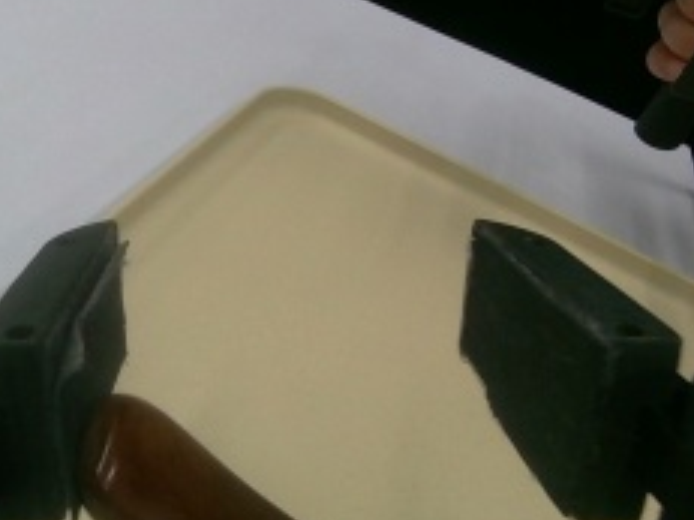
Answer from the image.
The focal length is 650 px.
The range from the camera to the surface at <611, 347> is 7 cm.
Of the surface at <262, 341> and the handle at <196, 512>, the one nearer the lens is the handle at <196, 512>.
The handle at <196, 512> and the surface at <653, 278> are 32 cm apart.
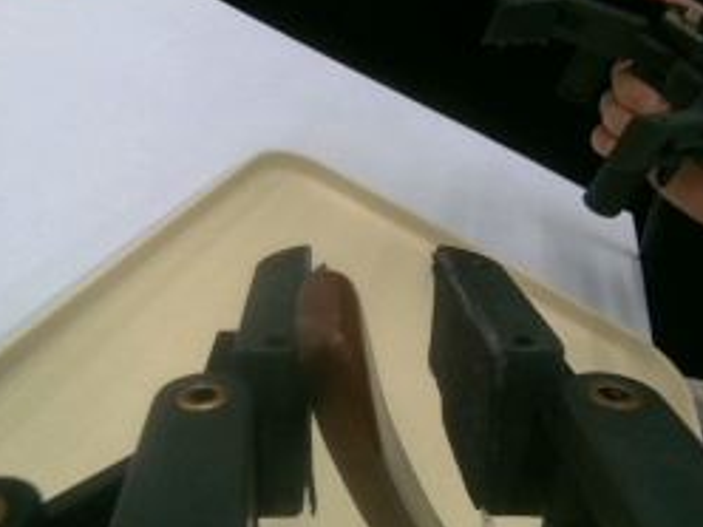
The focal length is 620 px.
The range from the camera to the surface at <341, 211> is 36 cm.
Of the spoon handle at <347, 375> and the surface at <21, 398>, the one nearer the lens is the spoon handle at <347, 375>.
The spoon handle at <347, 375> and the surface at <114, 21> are 43 cm apart.
